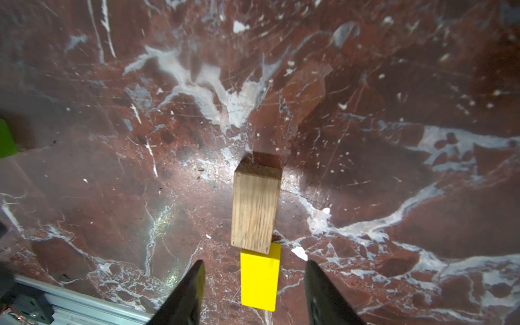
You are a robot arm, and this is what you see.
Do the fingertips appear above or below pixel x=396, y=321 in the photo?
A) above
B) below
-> A
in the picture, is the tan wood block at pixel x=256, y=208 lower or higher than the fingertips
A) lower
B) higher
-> B
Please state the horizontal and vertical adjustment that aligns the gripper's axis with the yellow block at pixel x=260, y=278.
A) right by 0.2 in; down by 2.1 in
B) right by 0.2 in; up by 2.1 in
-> A
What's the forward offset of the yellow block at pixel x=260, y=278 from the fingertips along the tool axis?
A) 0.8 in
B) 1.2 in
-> B
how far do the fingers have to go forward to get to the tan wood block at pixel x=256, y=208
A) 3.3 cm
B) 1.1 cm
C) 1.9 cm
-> A
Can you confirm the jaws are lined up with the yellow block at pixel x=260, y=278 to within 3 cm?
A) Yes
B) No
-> B
